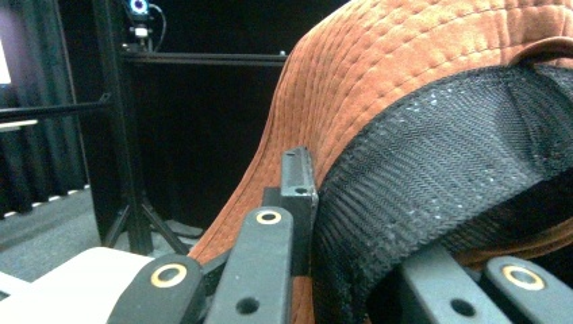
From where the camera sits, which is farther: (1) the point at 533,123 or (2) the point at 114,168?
(2) the point at 114,168

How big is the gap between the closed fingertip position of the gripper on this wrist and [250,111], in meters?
1.158

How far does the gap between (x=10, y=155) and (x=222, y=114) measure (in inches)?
59.51

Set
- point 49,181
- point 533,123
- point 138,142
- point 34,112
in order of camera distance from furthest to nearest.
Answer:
point 49,181, point 138,142, point 34,112, point 533,123

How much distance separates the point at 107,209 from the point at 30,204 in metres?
1.026

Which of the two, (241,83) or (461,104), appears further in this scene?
(241,83)

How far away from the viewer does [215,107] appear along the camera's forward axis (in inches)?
50.37

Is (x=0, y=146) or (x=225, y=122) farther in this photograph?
(x=0, y=146)

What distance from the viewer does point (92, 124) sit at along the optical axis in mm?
1239

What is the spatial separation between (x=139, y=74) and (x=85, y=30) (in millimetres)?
245

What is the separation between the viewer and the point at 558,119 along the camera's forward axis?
2.80 inches

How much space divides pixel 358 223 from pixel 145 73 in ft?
4.694

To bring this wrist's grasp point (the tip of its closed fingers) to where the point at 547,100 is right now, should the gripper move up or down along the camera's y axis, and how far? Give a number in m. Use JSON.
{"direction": "up", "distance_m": 0.023}

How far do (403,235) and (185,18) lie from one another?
1460 millimetres

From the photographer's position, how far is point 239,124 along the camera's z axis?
1.272 metres

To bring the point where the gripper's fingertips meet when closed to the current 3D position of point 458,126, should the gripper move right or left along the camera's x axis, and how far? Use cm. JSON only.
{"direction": "right", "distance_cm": 3.2}

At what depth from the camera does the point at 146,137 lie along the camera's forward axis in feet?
4.514

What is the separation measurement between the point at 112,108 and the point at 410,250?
1434 millimetres

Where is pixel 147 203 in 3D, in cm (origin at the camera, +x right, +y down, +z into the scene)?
(-67.7, 19.9, 142.9)

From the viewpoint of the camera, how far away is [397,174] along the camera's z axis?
71 mm

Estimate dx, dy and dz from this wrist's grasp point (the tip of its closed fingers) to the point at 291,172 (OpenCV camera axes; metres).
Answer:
(-0.008, -0.004, -0.012)

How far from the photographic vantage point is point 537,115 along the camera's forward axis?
2.84 inches

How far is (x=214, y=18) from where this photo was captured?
124.6 centimetres

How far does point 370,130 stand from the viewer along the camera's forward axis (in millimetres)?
79

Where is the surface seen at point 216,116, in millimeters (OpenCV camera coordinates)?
(-306, -201, 1290)

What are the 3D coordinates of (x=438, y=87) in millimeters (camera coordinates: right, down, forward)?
(40, -20, 77)

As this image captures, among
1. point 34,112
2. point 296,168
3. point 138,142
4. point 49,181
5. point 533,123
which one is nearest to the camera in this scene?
point 533,123
